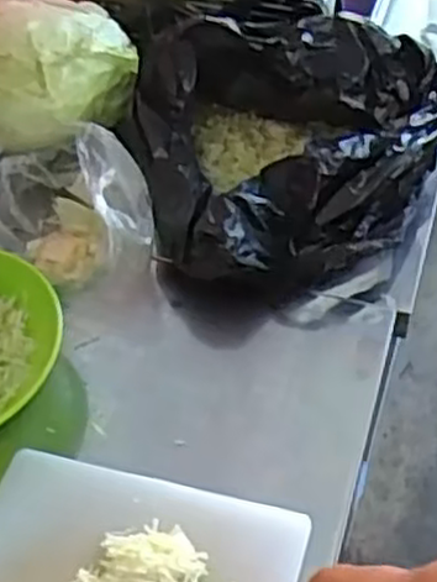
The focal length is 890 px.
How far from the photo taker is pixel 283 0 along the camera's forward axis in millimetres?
785

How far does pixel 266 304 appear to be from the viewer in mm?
704

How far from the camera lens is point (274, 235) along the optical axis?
699 mm

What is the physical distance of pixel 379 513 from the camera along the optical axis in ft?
4.60

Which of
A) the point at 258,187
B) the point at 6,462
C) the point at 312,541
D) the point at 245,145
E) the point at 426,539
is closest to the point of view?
the point at 312,541

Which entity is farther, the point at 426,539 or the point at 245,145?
the point at 426,539

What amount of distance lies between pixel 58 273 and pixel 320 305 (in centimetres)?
20.6

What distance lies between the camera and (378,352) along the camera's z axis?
0.68 m

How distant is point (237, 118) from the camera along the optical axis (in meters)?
0.79

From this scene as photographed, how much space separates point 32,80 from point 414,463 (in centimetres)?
98.2

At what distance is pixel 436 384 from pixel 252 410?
972 millimetres

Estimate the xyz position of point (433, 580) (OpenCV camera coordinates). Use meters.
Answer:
(0.088, 0.118, 0.358)

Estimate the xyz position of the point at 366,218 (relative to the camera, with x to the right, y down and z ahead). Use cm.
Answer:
(12.1, -6.0, 72.2)

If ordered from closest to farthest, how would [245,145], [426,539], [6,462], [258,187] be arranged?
[6,462]
[258,187]
[245,145]
[426,539]

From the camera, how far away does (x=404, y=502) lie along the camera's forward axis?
55.68 inches

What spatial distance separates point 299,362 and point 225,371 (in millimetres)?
56

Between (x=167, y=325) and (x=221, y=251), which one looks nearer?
(x=221, y=251)

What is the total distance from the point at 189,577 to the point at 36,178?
0.35 metres

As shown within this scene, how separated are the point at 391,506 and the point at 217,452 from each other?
868mm

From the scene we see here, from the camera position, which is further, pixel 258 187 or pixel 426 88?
pixel 426 88

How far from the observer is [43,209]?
29.57 inches

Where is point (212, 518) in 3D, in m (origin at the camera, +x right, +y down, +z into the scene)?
(-0.003, 0.148, 0.584)

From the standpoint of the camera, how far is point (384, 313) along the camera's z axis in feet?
2.27
